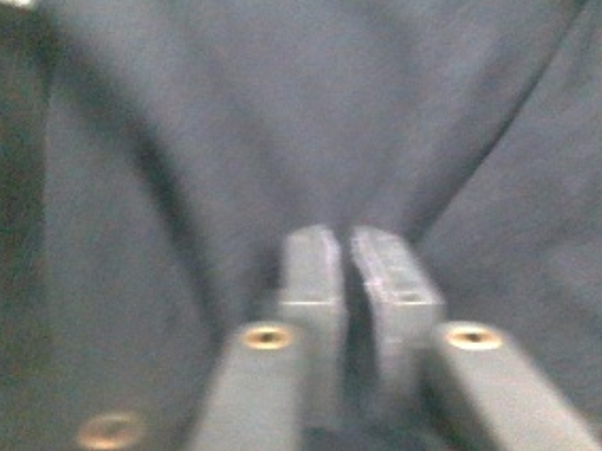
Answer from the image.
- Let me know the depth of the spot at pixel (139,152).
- Looks like 17.2 cm.
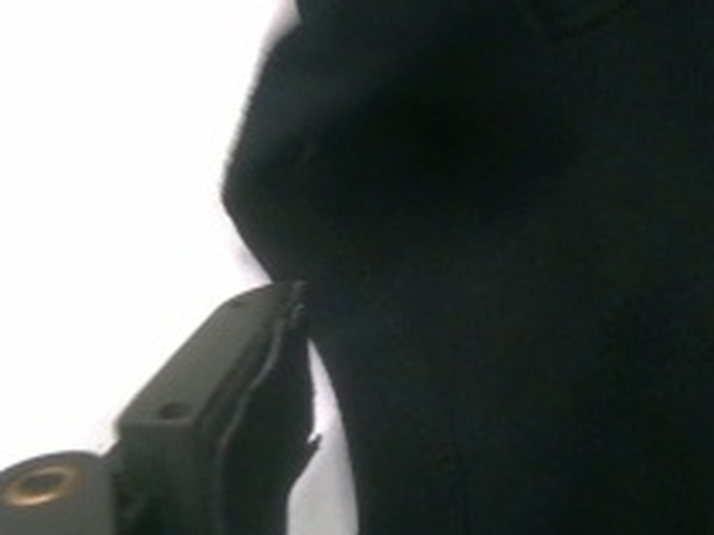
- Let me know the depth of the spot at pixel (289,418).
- Looks like 8.9 cm.
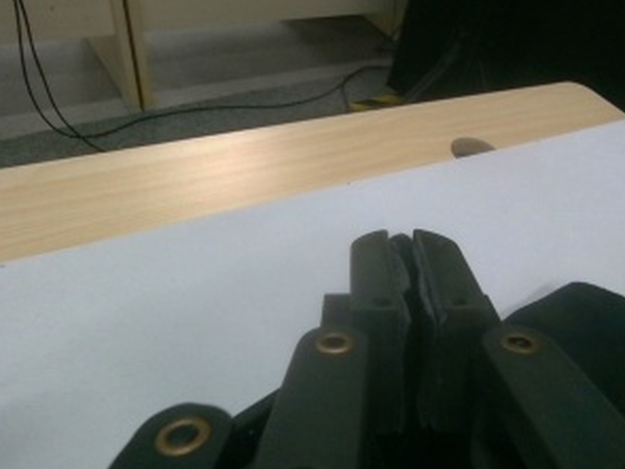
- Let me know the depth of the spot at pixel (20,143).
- Looks like 129.6 cm.
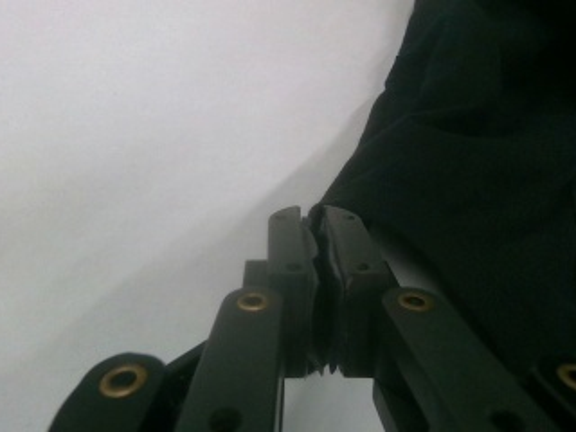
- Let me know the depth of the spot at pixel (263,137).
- Looks like 19.8 cm.
